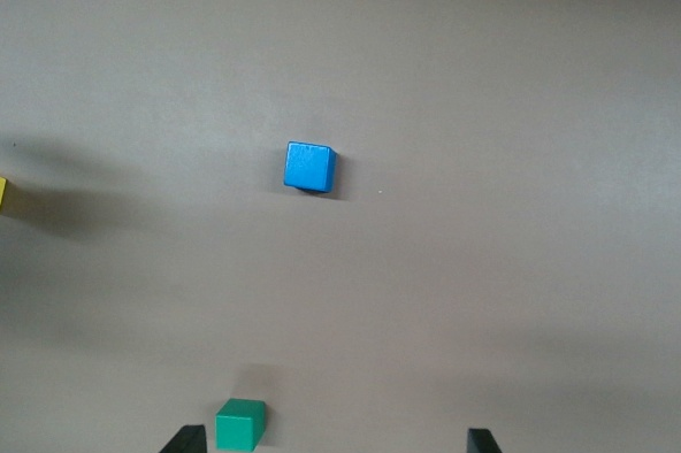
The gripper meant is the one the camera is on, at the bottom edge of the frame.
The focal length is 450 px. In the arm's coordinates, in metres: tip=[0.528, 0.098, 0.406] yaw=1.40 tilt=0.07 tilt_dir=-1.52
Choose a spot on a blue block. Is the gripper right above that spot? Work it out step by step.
Blue block: at (311, 161)
Where the gripper would land: (382, 281)
Offset right in the image: about -0.078 m
Offset up in the image: about 0.146 m
Image right, in the arm's axes = (cos(yaw), sin(yaw)) = (cos(1.40), sin(1.40)) = (0.170, 0.985)
Image up, in the arm's axes = (-sin(yaw), cos(yaw)) = (-0.985, 0.170)
Move = offset right * image right + offset up * image up = -0.078 * (0.170, 0.985) + 0.146 * (-0.985, 0.170) = (-0.157, -0.052) m
Goal = tip + move = (0.528, 0.098) + (-0.157, -0.052) = (0.371, 0.046) m
Distance to move = sqrt((-0.157)^2 + (-0.052)^2) = 0.165 m
Lined up (within 0.02 m)? 0.165 >= 0.02, so no
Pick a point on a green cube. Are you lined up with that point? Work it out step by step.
Green cube: at (242, 419)
Where the gripper would land: (382, 281)
Offset right in the image: about -0.178 m
Offset up in the image: about -0.169 m
Image right, in the arm's axes = (cos(yaw), sin(yaw)) = (cos(1.40), sin(1.40)) = (0.170, 0.985)
Image up, in the arm's axes = (-sin(yaw), cos(yaw)) = (-0.985, 0.170)
Move = offset right * image right + offset up * image up = -0.178 * (0.170, 0.985) + (-0.169) * (-0.985, 0.170) = (0.136, -0.204) m
Goal = tip + move = (0.528, 0.098) + (0.136, -0.204) = (0.664, -0.106) m
Distance to move = sqrt(0.136^2 + (-0.204)^2) = 0.245 m
Lined up (within 0.02 m)? 0.245 >= 0.02, so no
